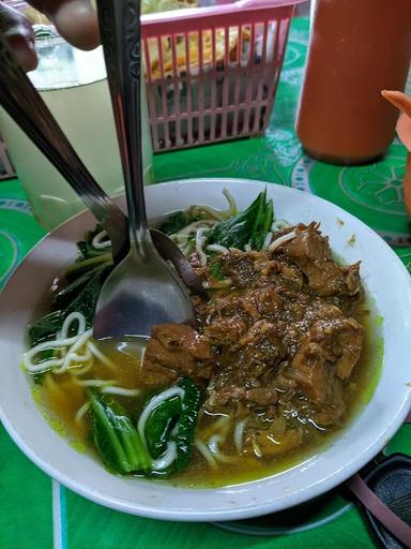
The width across the spoon bowl near [140, 298] works out to 45 millimeters.
The real-world width of the noodle soup is close to 154 millimeters.
The distance between the camera and the green leafy vegetable near [155, 432] comes out to 311 millimeters.
